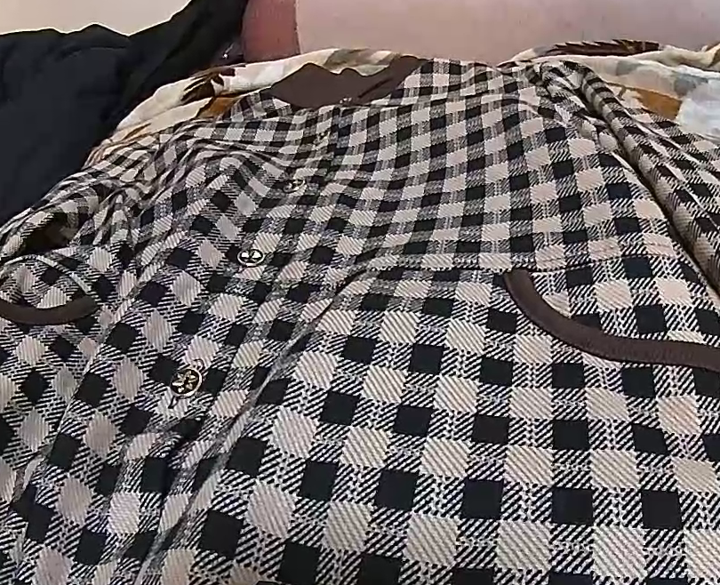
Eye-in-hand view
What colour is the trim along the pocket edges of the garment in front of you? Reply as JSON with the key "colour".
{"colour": "brown"}
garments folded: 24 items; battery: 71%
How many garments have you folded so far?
24 items
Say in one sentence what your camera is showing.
A checked, button-front garment is spread out on top of a patterned cloth, with some dark fabric at the upper left.
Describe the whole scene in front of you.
A button-front garment with a checked weave lies spread out and fills most of the view, with its collar towards the top. Under it is a patterned cloth with patches of orange and brown. Dark fabric sits at the upper left, and a pale surface is visible at the top.
Compute the depth of the spot at (282, 515) in camera coordinates. Answer in inches.
About 6.3 inches
